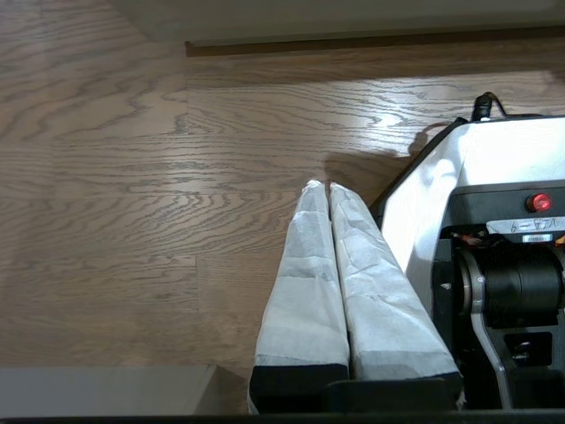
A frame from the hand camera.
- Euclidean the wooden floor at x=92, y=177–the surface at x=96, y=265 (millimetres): 196
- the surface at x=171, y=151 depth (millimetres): 837
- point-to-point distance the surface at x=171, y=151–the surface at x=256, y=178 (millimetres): 196
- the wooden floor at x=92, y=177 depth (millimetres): 846
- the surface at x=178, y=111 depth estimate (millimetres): 832
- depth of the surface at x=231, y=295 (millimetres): 844
